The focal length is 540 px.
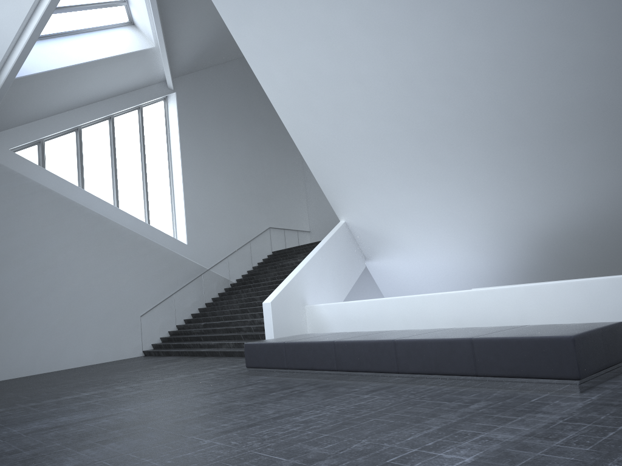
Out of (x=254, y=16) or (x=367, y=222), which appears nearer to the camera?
(x=254, y=16)

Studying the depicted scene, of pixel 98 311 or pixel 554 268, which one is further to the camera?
pixel 98 311

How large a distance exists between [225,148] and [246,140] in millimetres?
1659

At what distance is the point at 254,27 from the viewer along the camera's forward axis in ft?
40.6

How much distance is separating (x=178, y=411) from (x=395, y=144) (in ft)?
28.2

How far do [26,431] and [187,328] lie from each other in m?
11.9

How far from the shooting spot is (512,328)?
22.7 feet

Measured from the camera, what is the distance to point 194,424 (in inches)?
227

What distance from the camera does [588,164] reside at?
33.9 feet

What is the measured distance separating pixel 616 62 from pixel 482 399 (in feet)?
19.7

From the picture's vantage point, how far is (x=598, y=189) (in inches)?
421

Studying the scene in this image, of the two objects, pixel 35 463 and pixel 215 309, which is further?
pixel 215 309

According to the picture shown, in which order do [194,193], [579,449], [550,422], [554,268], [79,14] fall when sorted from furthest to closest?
[194,193] > [79,14] > [554,268] > [550,422] > [579,449]

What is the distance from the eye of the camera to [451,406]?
5348mm

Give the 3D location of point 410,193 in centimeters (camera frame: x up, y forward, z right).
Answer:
(107, 1444, 266)

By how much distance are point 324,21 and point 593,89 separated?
527 cm

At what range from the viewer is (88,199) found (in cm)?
1651

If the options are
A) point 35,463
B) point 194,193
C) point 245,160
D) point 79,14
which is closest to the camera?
point 35,463

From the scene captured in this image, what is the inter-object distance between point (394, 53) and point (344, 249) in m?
7.95

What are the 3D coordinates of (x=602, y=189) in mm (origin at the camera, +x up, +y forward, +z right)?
(869, 10631, 5748)

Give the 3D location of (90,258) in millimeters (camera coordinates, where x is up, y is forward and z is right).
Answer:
(-779, 16255, -6645)

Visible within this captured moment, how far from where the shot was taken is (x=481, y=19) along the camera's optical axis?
9.02 meters

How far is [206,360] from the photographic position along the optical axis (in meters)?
13.4
